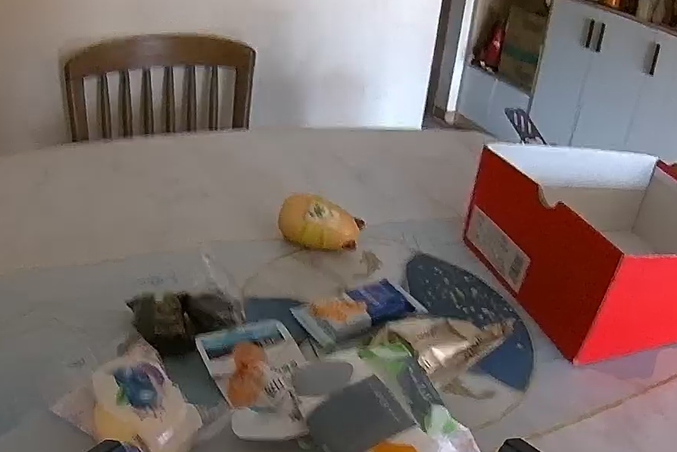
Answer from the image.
(1) Moving straight at a fixed speed, which of the yellow toy or the yellow-and-blue packet at (x=138, y=404) would take the camera fewer seconds to touch? Return JSON.
Solution: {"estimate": "the yellow-and-blue packet"}
(2) Scanning the image left to right, which of the silver foil pouch or the yellow-and-blue packet at (x=138, y=404) would the arm reach last? Return JSON.
Solution: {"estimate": "the silver foil pouch"}
(3) When rendering a z-buffer whose values increase with distance from the camera, which has the larger value, the yellow toy or the yellow-and-blue packet at (x=138, y=404)? Return JSON.
Solution: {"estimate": "the yellow toy"}
(4) Suppose the robot wants the open red box at (x=607, y=275) to leave its view as fast as possible. Should it rotate the camera left or right? Return JSON.
Solution: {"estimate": "left"}
(5) Reading the picture as a north-up map, is the yellow-and-blue packet at (x=138, y=404) further south than the blue-orange packet at (x=357, y=313)? Return JSON.
Solution: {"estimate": "yes"}
(6) To keep the open red box at (x=607, y=275) in view, which half of the photo should you cover, the right or left? Return JSON.
Solution: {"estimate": "left"}
